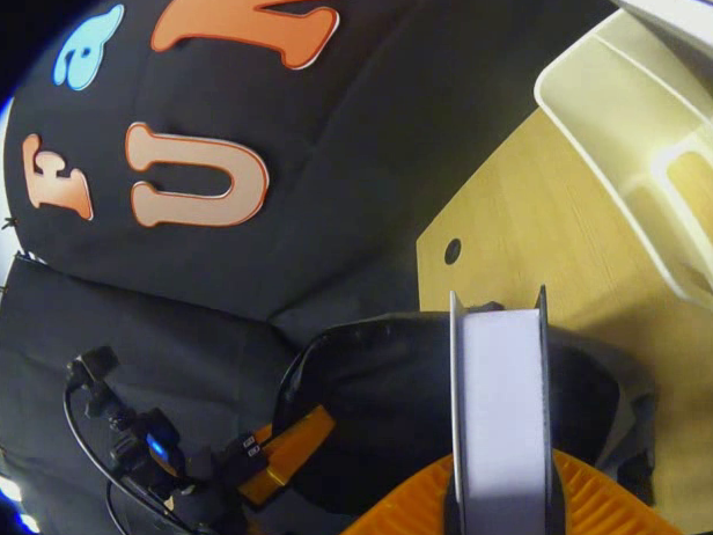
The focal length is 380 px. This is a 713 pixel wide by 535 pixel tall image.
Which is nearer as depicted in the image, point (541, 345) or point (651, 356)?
point (541, 345)

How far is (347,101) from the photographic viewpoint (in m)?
0.551

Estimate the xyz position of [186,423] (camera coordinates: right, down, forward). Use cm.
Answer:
(-58.4, 50.0, 99.7)

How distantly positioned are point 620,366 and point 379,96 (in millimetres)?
551

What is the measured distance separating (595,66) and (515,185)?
0.350m

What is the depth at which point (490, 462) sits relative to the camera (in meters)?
0.102

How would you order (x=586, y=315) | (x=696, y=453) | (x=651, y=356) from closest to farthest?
(x=696, y=453) → (x=651, y=356) → (x=586, y=315)

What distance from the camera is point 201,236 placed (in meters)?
0.816

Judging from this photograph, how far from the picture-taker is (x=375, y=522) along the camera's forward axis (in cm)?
8.6

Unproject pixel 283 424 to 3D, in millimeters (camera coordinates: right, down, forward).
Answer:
(-85, 169, 338)

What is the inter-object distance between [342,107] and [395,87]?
91mm

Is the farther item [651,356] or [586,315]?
[586,315]

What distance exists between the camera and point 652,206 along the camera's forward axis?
0.890 feet

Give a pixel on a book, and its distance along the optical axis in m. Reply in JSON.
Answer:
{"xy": [500, 439], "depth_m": 0.105}

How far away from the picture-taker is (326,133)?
61.0 centimetres

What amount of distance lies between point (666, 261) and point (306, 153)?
0.599 metres

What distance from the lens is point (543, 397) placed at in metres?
0.104

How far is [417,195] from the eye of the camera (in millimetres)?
766
